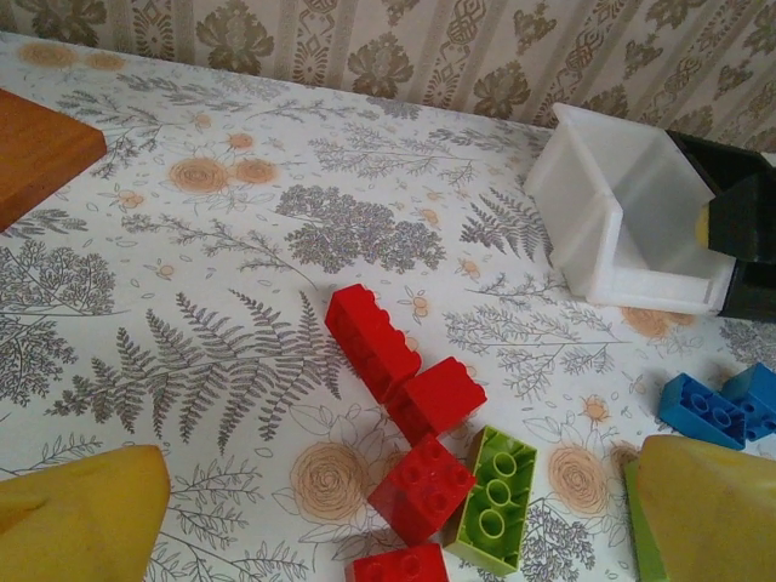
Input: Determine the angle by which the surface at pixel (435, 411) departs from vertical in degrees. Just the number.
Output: 88
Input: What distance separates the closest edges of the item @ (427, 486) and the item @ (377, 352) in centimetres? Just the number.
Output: 3.5
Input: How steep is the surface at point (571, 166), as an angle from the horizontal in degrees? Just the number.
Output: 85
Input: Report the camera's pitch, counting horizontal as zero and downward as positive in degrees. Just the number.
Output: 48
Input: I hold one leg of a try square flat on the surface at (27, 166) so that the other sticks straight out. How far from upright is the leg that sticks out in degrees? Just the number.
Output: 2
